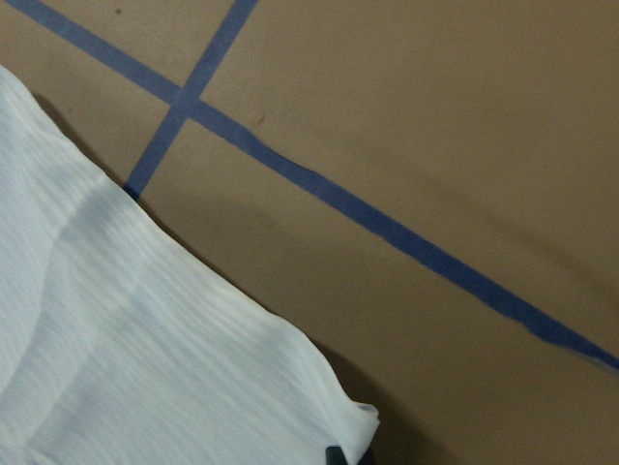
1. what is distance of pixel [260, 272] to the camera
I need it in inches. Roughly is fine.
8 inches.
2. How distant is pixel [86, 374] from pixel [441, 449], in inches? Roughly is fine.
6 inches.
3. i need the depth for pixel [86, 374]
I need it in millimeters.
208 millimeters.
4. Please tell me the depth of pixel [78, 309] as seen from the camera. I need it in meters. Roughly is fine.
0.21 meters.
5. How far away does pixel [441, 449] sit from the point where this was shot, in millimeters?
184 millimeters.
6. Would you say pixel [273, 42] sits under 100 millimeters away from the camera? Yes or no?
No.
